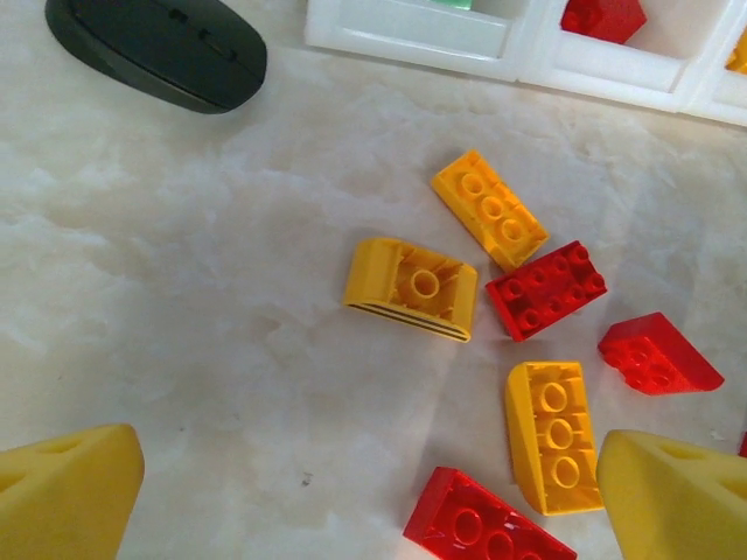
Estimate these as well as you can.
TCP correction for the red brick near 484,525	46 mm right, 94 mm down
fingertips to the red brick near 484,525 along approach axis	52 mm
lateral gap to the yellow arched brick near 411,286	19 mm right
tool tip to the yellow arched brick near 411,286 along axis	114 mm
